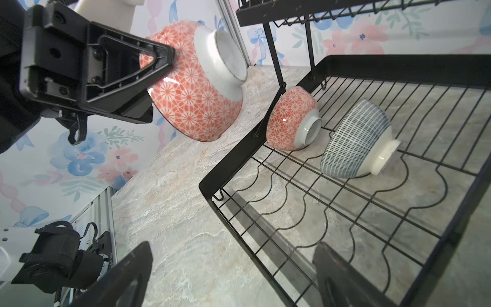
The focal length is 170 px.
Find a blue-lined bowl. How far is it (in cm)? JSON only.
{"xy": [356, 138], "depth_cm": 21.4}
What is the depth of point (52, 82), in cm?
13.2
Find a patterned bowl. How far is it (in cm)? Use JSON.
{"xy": [193, 90], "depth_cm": 14.1}
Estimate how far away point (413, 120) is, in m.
0.29
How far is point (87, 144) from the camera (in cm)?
55.0
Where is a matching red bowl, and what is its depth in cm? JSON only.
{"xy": [289, 119], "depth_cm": 28.3}
